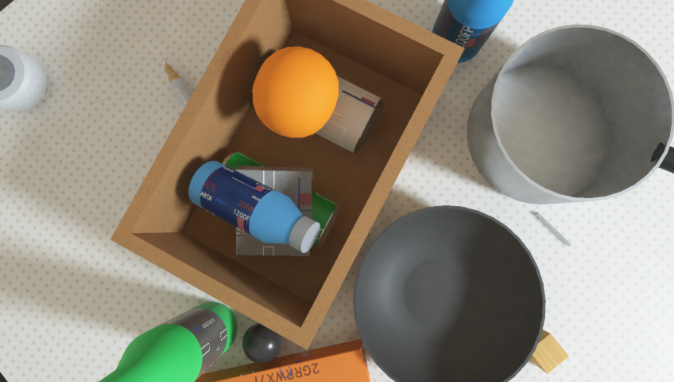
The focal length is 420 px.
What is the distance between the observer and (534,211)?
485 mm

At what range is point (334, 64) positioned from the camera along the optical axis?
50.5 centimetres

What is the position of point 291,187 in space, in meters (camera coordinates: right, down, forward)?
(-0.046, -0.004, 0.426)

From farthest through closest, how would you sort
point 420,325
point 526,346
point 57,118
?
point 57,118, point 420,325, point 526,346

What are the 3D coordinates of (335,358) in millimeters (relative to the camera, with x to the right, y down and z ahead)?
(-1, 173, 439)

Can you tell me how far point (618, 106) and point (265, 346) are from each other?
0.461 meters

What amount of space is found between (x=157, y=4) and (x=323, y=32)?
0.719ft

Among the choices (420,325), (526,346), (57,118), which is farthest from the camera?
(57,118)

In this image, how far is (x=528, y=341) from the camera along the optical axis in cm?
43.1

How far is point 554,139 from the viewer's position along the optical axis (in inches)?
19.20

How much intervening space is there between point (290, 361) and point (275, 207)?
0.603 feet

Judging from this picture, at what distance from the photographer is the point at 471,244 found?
472mm

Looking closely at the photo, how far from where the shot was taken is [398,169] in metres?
0.374

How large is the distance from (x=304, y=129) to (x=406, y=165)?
0.534 ft

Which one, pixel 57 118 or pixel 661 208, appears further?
pixel 57 118

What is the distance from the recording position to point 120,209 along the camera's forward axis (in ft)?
1.646

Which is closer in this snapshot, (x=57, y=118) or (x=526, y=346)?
(x=526, y=346)

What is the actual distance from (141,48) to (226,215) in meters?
0.272

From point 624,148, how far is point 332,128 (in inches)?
12.40

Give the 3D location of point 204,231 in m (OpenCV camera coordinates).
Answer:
(-0.154, 0.048, 0.493)

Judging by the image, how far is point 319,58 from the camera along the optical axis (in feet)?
1.221

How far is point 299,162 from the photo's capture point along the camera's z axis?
1.628ft

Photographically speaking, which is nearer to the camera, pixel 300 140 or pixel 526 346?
pixel 526 346
